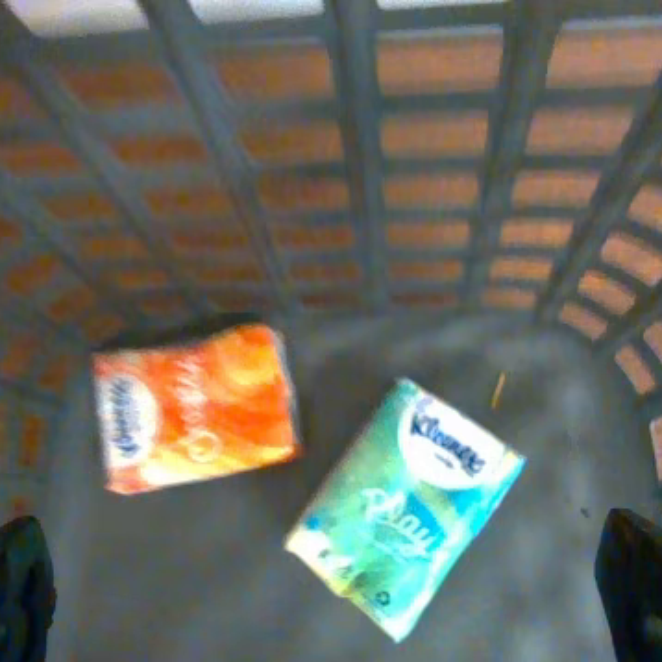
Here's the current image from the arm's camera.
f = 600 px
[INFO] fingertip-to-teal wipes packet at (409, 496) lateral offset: right 2.8 cm
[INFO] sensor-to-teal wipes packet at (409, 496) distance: 20.4 cm
